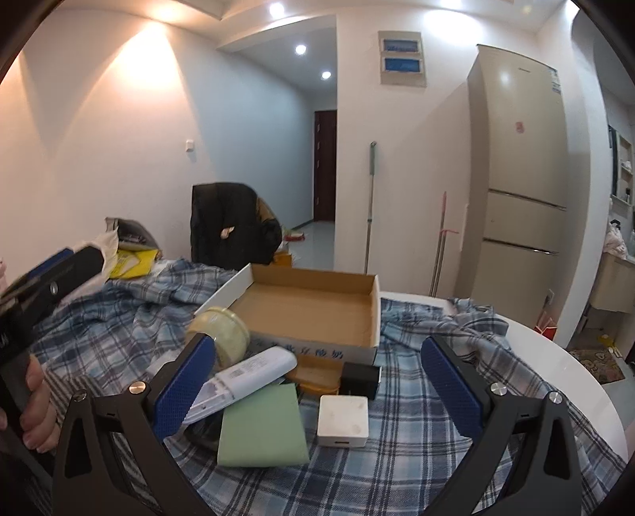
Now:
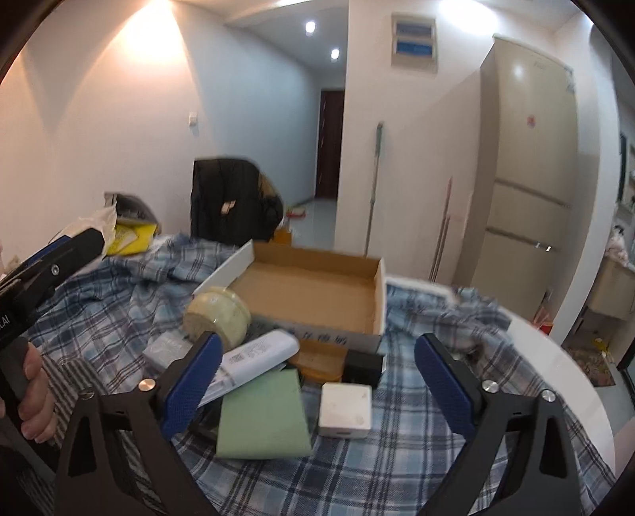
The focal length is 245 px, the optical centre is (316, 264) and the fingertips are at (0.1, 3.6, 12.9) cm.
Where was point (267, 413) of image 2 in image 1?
[266, 424]
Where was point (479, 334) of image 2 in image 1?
[475, 340]
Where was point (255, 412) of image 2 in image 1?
[254, 423]
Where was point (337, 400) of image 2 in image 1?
[334, 411]
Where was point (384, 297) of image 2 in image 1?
[379, 311]
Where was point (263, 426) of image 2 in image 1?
[262, 436]
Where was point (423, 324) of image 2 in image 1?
[420, 335]
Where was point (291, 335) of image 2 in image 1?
[289, 351]
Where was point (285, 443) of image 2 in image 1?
[284, 452]
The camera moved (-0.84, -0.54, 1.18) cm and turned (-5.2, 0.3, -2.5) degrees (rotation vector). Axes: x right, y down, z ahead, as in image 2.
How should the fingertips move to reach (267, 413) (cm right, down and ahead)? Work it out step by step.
Same point in image 1: (266, 424)
Lens distortion: too large to triangulate
Estimated depth ≈ 17.2 cm
Right of the camera ≈ -4.0 cm
Down from the camera ≈ 12.2 cm
Offset = (right, down, depth) − fingertips = (-4.0, 12.2, 17.2) − (0.1, 3.6, 12.9) = (-4.1, 8.6, 4.3) cm
Would closing now pinch that exact spot? no
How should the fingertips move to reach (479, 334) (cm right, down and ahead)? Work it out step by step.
Same point in image 1: (475, 340)
Lens distortion: too large to triangulate
Estimated depth ≈ 23.7 cm
Right of the camera ≈ 19.6 cm
Down from the camera ≈ 8.3 cm
Offset = (right, down, depth) − fingertips = (19.6, 8.3, 23.7) − (0.1, 3.6, 12.9) = (19.5, 4.7, 10.8) cm
Would closing now pinch that exact spot? no
